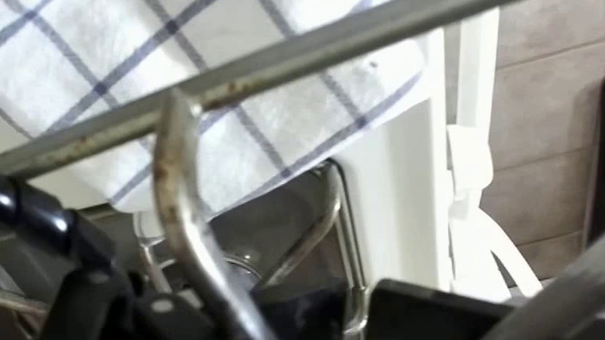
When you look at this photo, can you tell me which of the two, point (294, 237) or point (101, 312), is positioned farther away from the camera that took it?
Point (294, 237) is farther.
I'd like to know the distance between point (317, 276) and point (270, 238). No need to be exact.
~5 cm
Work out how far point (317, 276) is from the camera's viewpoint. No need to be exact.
Roughly 38 cm.
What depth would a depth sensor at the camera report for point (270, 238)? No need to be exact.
36 cm.
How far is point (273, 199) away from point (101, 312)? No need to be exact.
I'd say 23 cm.
